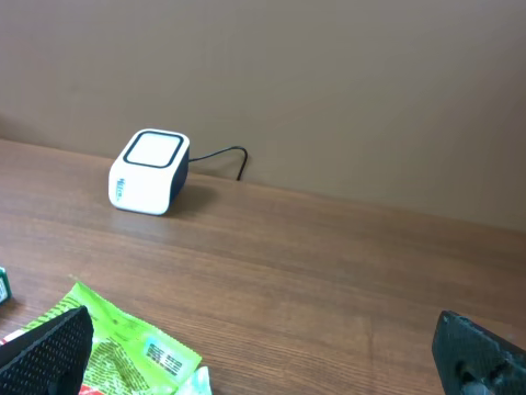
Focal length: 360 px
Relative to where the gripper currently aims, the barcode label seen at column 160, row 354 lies 7.7 cm to the left and 14.6 cm down.
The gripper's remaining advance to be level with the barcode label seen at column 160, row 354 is 11.9 cm.
